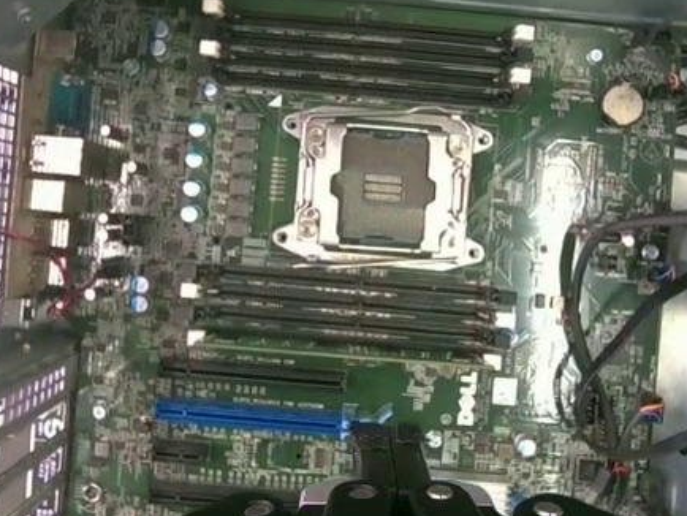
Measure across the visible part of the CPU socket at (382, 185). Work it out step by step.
Actual size ≈ 8.4 cm
Edges: (299, 179), (469, 192)
Apparent size = sqrt((469 - 299)^2 + (192 - 179)^2) = 170 px
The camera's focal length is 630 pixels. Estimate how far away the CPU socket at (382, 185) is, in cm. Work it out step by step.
Depth = focal length * actual size / apparent size = 630 * 8.4 / 170 = 31.1 cm
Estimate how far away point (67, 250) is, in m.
0.296
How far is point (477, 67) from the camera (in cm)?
30.8
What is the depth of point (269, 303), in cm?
30.8
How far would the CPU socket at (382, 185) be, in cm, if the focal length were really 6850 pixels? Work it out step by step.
Depth = focal length * actual size / apparent size = 6850 * 8.4 / 170 = 338.5 cm
